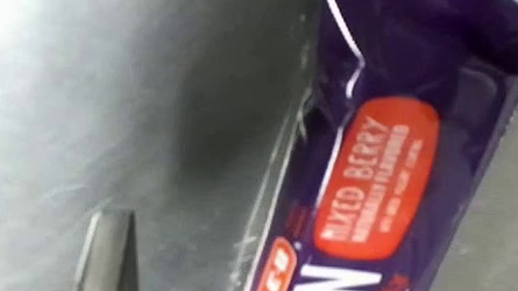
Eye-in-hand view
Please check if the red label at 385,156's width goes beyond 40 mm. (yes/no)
no

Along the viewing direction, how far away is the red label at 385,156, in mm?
156 mm

